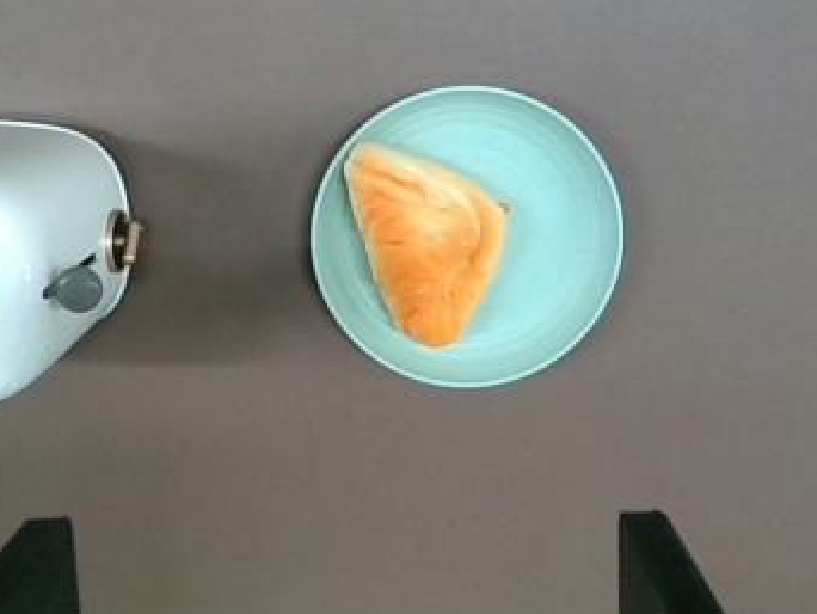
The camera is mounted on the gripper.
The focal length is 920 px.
How far to go forward till I'm level with the toaster button located at column 77, row 290, in cm? Round it. Format: JSON
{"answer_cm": 32}
what sideways move puts the gripper in line with the toaster button located at column 77, row 290, in cm? Round it. Format: JSON Positive means right.
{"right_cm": -17}
